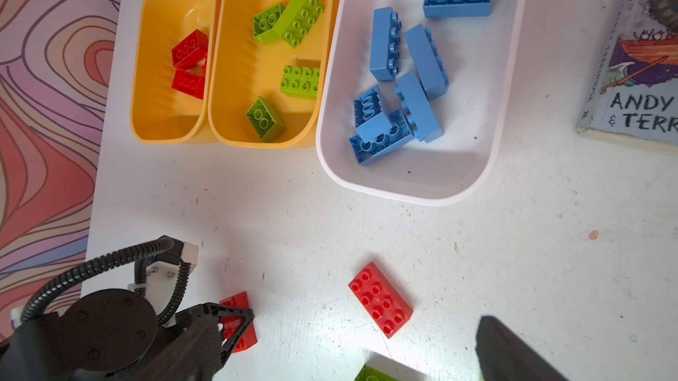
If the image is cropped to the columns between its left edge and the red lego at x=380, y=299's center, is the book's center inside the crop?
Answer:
no
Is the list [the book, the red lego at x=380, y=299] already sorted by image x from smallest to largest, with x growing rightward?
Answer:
no
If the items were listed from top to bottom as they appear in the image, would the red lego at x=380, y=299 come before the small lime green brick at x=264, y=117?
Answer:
no
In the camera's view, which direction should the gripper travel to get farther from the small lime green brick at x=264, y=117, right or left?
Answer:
right
